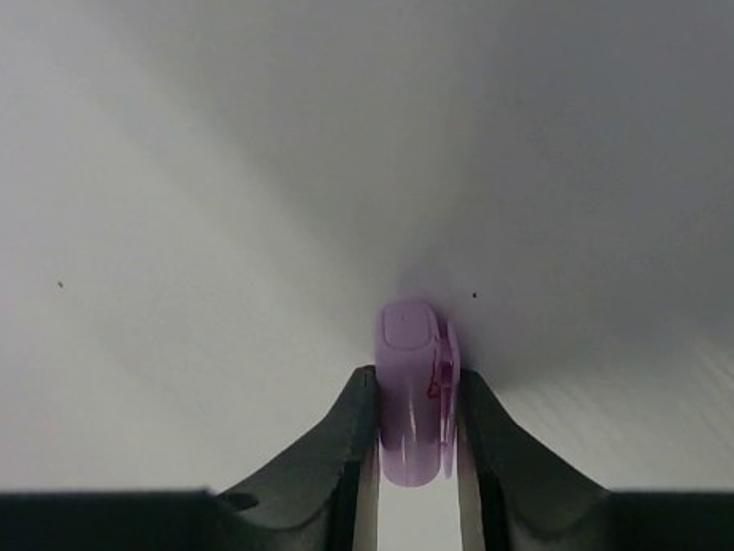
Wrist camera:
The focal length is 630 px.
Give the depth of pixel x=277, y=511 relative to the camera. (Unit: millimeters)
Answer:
71 mm
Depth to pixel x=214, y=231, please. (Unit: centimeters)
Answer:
16.6 cm
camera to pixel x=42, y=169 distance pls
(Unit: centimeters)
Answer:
18.9 cm
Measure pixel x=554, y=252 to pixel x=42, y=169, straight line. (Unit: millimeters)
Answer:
149 mm
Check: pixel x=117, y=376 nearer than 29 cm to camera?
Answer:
Yes
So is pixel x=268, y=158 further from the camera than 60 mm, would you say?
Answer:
Yes
